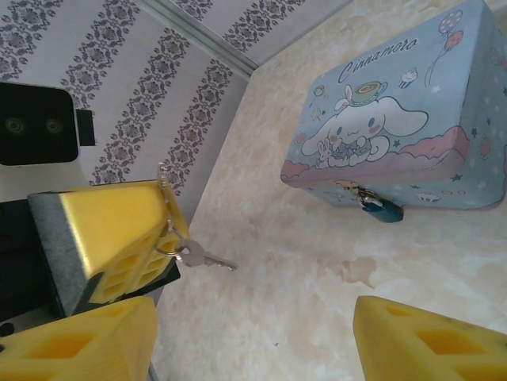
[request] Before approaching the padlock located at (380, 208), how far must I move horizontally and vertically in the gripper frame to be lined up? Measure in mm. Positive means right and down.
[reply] [+108, +53]
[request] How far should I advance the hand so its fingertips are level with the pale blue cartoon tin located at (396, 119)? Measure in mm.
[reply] 153
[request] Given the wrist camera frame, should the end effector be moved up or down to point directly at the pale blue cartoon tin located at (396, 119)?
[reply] up
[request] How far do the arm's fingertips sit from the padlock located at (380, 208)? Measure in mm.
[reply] 202
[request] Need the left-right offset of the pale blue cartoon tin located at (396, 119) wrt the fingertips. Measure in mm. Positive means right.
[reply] +102
